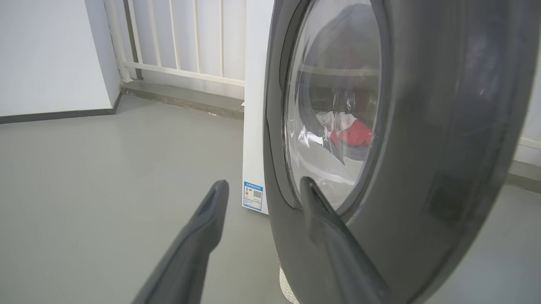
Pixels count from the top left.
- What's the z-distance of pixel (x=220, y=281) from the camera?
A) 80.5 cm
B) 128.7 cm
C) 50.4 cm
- C)
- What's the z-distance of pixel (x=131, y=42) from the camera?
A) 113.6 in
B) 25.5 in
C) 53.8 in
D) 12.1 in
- C)
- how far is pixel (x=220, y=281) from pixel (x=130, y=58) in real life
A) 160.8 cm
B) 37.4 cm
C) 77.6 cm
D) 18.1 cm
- A)
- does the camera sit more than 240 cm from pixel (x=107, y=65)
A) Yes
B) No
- B)
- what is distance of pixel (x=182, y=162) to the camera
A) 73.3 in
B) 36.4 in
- B)
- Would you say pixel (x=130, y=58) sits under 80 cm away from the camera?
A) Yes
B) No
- B)
